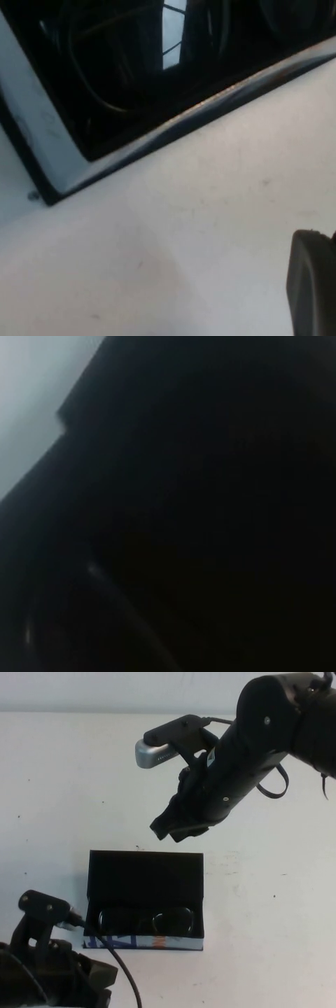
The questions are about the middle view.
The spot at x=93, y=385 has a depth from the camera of 10 in.
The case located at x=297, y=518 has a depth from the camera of 10 in.
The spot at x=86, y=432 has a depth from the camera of 10 in.
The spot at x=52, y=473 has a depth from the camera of 10 in.
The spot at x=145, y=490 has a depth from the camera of 10 in.
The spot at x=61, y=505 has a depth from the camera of 10 in.
